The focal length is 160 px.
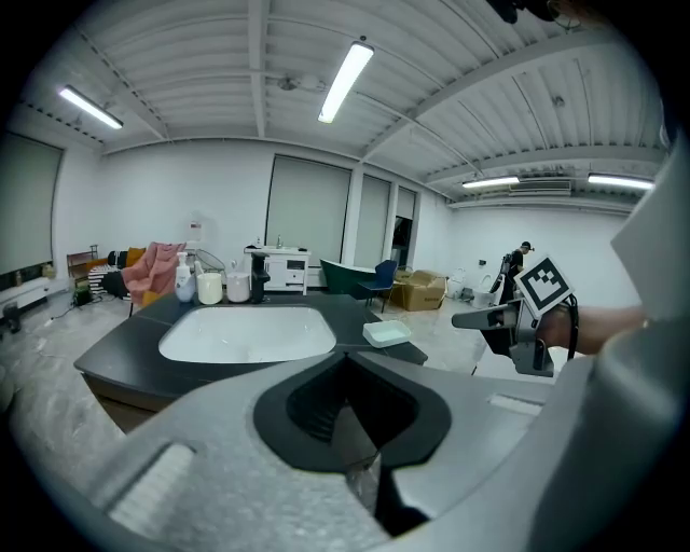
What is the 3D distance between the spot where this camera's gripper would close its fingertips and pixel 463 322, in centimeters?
22.0

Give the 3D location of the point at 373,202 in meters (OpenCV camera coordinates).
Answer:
(0.642, -1.663, 3.514)

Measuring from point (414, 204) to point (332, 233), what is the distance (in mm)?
2400

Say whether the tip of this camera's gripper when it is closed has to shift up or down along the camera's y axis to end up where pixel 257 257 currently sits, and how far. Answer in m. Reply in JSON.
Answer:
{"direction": "up", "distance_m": 0.114}

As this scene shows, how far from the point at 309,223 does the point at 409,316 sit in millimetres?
2488

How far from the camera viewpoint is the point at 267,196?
2593 millimetres

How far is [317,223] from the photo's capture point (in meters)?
3.176

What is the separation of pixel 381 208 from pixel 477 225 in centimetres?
272.7

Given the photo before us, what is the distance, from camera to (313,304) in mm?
601

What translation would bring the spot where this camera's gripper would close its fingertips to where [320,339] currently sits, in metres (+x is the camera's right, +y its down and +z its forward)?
(-0.073, 0.117, 0.298)

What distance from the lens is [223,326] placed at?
15.61 inches

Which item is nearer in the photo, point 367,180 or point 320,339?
point 320,339

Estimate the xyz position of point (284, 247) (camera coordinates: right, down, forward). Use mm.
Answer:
(-1152, -511, 2920)

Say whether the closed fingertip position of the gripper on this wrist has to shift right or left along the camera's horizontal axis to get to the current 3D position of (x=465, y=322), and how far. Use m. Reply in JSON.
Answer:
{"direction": "right", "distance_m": 0.187}

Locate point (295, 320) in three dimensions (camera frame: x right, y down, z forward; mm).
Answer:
(-161, 150, 505)

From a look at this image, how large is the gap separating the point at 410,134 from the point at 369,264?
272.3cm

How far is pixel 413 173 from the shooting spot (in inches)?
131.42

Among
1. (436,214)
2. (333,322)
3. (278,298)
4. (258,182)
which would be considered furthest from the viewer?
(436,214)

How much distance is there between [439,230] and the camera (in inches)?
163.40

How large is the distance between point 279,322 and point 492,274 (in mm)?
4772

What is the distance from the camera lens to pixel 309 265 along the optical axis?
3254mm

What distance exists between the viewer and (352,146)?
107.65 inches

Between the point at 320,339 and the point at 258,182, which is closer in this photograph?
the point at 320,339

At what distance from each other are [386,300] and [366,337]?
2530 mm

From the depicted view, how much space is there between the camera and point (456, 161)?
2.461 metres

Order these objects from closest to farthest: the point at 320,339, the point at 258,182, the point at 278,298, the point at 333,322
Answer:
the point at 320,339 < the point at 333,322 < the point at 278,298 < the point at 258,182

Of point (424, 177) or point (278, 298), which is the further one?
point (424, 177)
